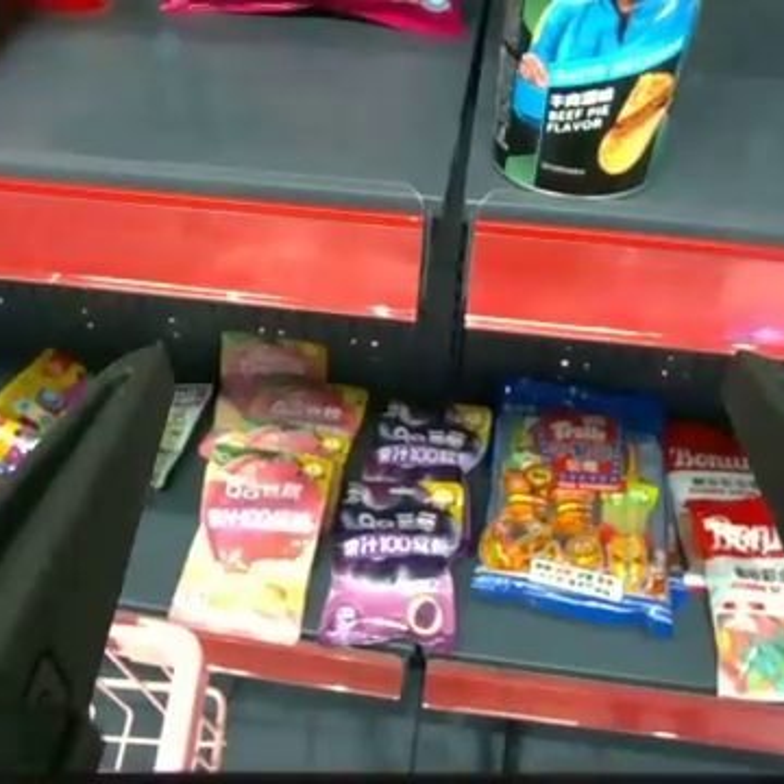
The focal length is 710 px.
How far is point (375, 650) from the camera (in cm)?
56.3
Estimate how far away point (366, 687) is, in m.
0.575
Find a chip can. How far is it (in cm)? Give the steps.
Location: (591, 53)
Edges: (497, 98), (671, 98)
Size in the image = 671 - 497 = 174 px
Real size: about 6.0 cm
Distance from the camera = focal length * real size / size in the image = 710 * 6.0 / 174 = 24.5 cm
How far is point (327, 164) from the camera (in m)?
0.274
